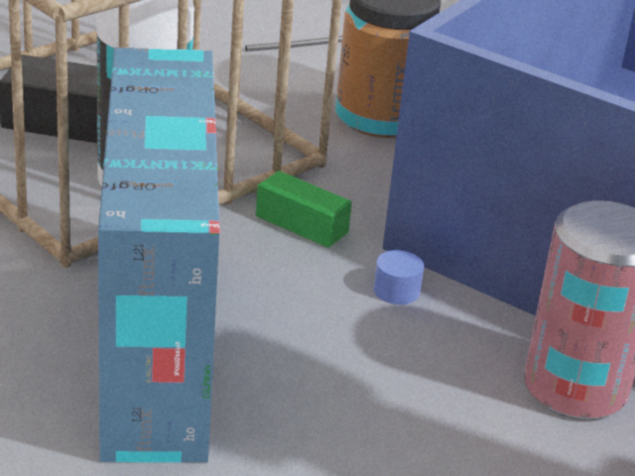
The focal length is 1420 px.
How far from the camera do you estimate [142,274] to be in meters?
0.734

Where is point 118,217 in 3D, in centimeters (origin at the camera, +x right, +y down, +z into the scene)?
(-10.2, -1.0, 72.6)

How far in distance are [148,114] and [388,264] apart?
0.217 m

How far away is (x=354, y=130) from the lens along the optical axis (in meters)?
1.150

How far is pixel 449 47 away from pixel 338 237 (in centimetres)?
17.6

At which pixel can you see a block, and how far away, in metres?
(304, 208), 0.999 metres

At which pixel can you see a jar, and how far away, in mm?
(376, 61), 1102 mm

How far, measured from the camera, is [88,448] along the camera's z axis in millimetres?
813

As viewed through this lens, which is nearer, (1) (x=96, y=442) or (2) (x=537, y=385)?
(1) (x=96, y=442)

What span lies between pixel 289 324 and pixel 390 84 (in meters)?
0.266

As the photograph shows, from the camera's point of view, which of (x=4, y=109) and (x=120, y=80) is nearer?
(x=120, y=80)

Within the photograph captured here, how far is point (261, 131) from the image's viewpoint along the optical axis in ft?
3.728

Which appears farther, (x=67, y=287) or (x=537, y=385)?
(x=67, y=287)

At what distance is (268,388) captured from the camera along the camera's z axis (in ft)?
2.857

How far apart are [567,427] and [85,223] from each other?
36.9 cm

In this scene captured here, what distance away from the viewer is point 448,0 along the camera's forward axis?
1.381 meters

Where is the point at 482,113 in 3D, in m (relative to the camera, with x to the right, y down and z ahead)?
(0.106, -0.080, 0.910)

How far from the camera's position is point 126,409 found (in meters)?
0.783

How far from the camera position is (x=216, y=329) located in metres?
0.915
